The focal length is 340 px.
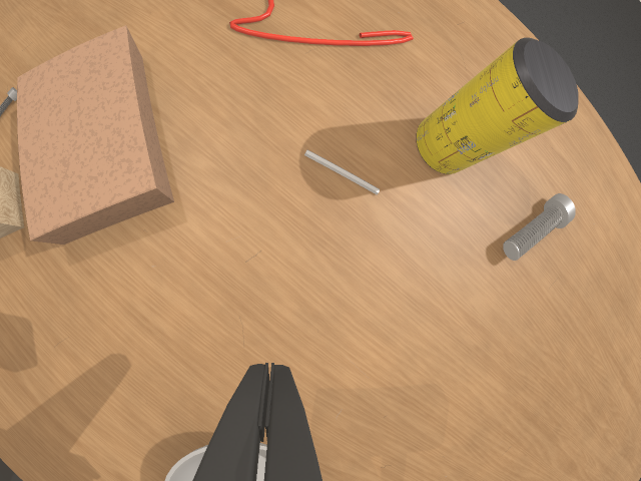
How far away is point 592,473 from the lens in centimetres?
29.8

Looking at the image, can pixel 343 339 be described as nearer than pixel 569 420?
Yes

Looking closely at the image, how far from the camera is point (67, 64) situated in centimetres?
17.4

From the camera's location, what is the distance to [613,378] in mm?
307

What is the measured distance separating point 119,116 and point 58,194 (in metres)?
0.064

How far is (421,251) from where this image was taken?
0.858 feet

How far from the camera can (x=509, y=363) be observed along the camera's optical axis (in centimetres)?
27.2

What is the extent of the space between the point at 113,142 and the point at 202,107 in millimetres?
81

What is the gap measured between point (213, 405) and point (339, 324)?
0.113 m

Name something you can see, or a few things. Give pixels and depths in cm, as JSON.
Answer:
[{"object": "box", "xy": [88, 140], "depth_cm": 17.6}, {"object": "bolt", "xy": [541, 225], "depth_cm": 26.0}, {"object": "can", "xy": [500, 108], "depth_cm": 16.3}]

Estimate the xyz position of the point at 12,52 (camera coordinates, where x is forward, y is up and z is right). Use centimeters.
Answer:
(20.4, 19.1, -30.9)

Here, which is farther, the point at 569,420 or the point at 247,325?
the point at 569,420

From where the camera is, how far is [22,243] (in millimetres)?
202

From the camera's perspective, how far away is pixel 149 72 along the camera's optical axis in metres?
0.231

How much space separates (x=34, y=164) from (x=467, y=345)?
36.0 centimetres

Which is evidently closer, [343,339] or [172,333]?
[172,333]

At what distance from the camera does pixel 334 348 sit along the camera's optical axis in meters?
0.244

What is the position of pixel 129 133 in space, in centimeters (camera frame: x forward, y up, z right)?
(18.1, 6.7, -11.8)
